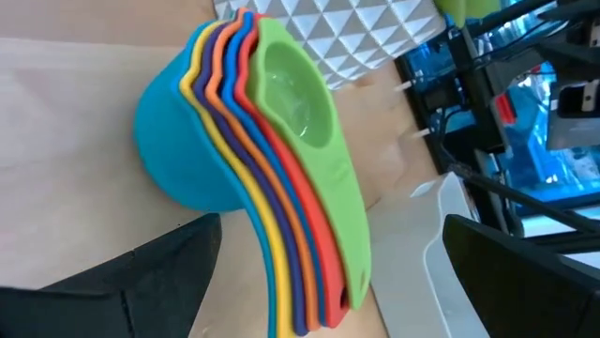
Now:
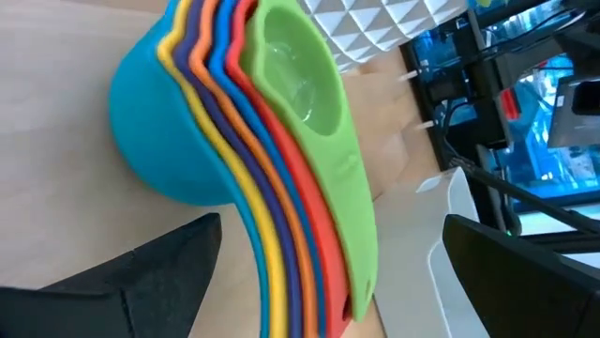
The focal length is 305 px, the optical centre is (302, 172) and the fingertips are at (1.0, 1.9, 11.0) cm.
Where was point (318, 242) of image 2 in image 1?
[316, 240]
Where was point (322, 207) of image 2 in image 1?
[318, 209]
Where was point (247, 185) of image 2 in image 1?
[255, 193]
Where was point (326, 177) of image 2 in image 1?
[321, 183]
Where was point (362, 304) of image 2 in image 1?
[357, 294]
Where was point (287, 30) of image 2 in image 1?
[284, 60]
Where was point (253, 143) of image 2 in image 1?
[259, 156]
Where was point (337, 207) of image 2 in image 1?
[332, 207]
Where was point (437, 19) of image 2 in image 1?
[417, 40]
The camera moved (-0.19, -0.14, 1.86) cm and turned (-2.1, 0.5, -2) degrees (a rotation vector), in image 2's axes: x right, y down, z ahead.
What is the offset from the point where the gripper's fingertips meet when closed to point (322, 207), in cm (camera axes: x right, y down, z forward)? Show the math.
In image 1: (318, 209)
Lens distortion: small
Without the rotation = (318, 209) rotated by (2.1, -0.5, 2) degrees = (314, 198)
Shift in y = 198 − 207 = -9 px, too small to triangulate
Estimated depth ≈ 10.3 cm
Right of the camera = (x − centre x) × depth / focal length = (322 − 302) × 10.3 / 305 = 0.7 cm
Down from the camera = (y − centre y) × depth / focal length = (207 − 172) × 10.3 / 305 = 1.2 cm
From the fingertips = (right, down, depth) − fingertips = (0.7, 1.2, 10.3) − (1.0, 1.9, 11.0) = (-0.3, -0.7, -0.7) cm
If I closed now, would that point be between the fingertips? yes
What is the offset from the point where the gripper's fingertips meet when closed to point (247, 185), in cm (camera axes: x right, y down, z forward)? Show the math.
In image 1: (255, 193)
Lens distortion: small
Without the rotation = (255, 193) rotated by (2.1, -0.5, 2) degrees = (252, 180)
Shift in x = 252 − 247 = 5 px, too small to triangulate
Estimated depth ≈ 9.3 cm
Right of the camera = (x − centre x) × depth / focal length = (247 − 302) × 9.3 / 305 = -1.7 cm
Down from the camera = (y − centre y) × depth / focal length = (185 − 172) × 9.3 / 305 = 0.4 cm
From the fingertips = (right, down, depth) − fingertips = (-1.7, 0.4, 9.3) − (1.0, 1.9, 11.0) = (-2.7, -1.5, -1.7) cm
If I closed now, would that point be between the fingertips? no
